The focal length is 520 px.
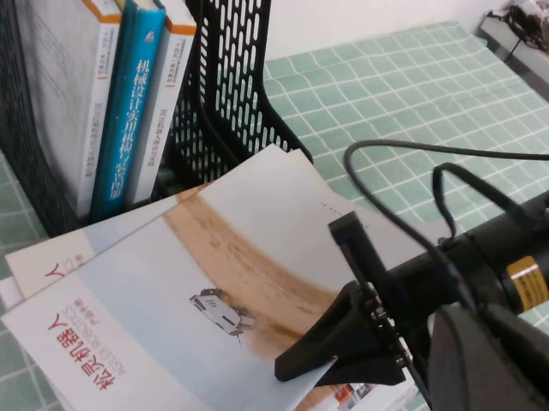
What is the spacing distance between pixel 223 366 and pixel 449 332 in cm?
31.3

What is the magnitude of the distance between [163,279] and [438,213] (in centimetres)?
44.5

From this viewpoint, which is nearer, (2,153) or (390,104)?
(2,153)

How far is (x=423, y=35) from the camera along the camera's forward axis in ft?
3.40

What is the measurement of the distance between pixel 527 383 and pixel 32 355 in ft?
1.16

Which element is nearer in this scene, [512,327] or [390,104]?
[512,327]

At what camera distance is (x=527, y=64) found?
115.2 cm

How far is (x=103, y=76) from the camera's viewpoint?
35.1cm

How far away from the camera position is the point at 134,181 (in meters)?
0.45

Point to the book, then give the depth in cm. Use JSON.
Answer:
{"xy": [171, 282], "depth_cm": 42.7}

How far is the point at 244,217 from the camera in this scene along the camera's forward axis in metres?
0.48

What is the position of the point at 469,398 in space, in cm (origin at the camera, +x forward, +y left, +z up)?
(8.0, -2.9, -2.9)

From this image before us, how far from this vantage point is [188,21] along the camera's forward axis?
33.6cm

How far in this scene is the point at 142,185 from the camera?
0.45 m

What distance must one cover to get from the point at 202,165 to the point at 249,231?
0.17 m

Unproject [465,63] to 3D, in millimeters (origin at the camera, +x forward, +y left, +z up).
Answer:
(1019, -366, 286)

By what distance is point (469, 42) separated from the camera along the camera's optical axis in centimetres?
108.0

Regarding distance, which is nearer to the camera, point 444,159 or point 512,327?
point 512,327
